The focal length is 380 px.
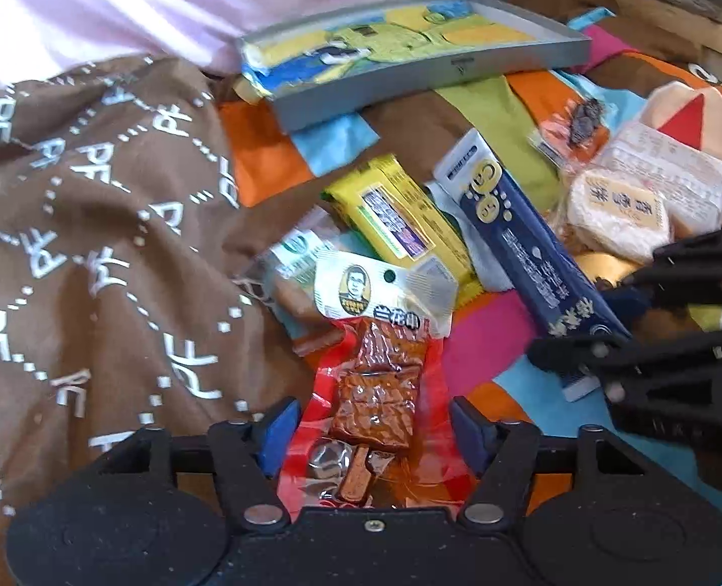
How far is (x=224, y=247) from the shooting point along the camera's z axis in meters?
0.226

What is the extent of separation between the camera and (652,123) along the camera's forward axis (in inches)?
9.89

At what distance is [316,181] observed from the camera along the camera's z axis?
0.272 m

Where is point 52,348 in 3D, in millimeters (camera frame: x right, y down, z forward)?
(-173, 27, 156)

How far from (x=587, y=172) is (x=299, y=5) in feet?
1.365

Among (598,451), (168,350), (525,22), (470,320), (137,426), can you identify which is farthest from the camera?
(525,22)

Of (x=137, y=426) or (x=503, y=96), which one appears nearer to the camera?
(x=137, y=426)

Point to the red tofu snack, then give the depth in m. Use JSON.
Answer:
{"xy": [381, 386], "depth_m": 0.150}

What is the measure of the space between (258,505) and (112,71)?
0.380 m

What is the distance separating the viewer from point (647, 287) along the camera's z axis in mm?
139

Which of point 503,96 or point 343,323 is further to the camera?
point 503,96

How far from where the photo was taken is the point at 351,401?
14.3cm

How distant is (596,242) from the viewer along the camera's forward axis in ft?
0.622

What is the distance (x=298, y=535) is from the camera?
0.054 meters

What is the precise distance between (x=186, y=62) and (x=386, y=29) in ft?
0.920

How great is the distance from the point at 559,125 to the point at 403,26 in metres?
0.266

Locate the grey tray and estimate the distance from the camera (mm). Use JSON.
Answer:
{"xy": [421, 77], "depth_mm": 275}

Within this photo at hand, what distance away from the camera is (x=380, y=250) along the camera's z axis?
0.707 feet

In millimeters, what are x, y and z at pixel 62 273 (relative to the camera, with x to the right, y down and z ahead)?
(-182, -15, 176)
